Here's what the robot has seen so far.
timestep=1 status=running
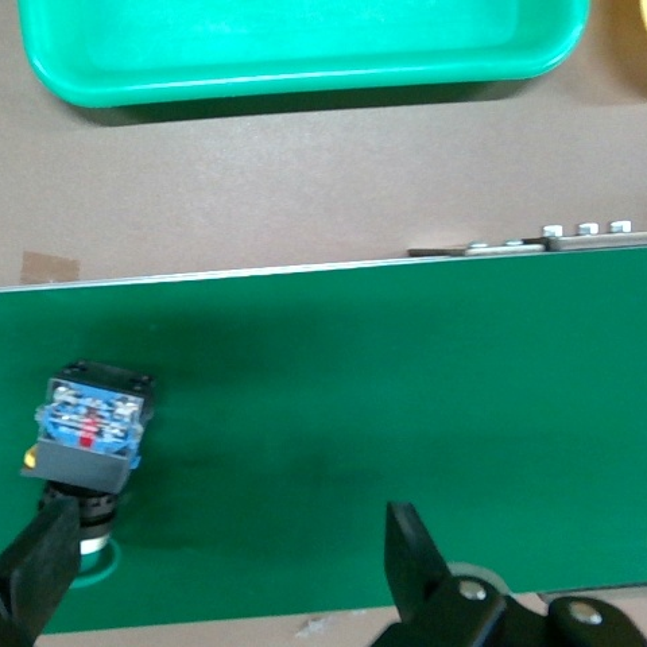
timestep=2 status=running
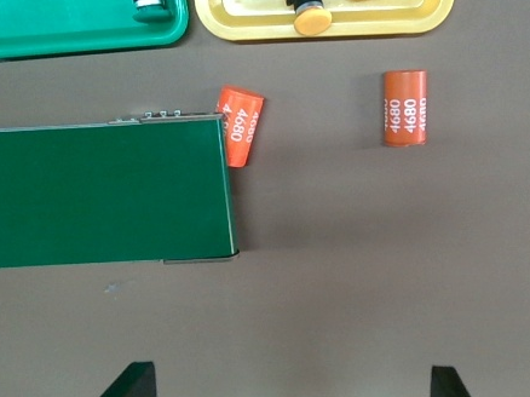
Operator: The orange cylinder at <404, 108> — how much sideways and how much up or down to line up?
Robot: right: 9 centimeters, then up: 12 centimeters
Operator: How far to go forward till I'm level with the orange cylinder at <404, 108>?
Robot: approximately 35 centimeters
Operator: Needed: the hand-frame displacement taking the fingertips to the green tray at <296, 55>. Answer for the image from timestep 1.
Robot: right: 2 centimeters, then up: 18 centimeters, then forward: 11 centimeters
